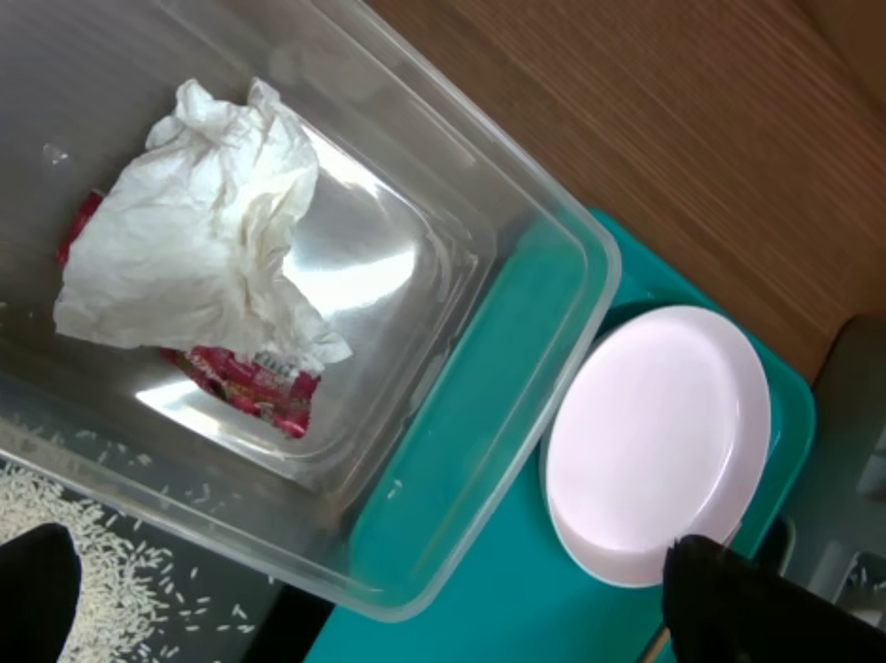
<question>Camera view: the small white plate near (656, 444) left or right of the gripper?</question>
<answer>right</answer>
<question>gripper pushed 9 centimetres where it points... still short of the red sauce packet near (261, 386)? (yes/no)</question>
<answer>Yes.</answer>
<question>Compute the distance along the gripper's forward axis from the finger tips to the small white plate. Roughly is fine.</question>
<answer>It's 27 centimetres.</answer>
<question>Where does the red sauce packet near (261, 386) sit laterally compared with the fingertips? Roughly is fine.</question>
<answer>Around 5 centimetres to the left.</answer>
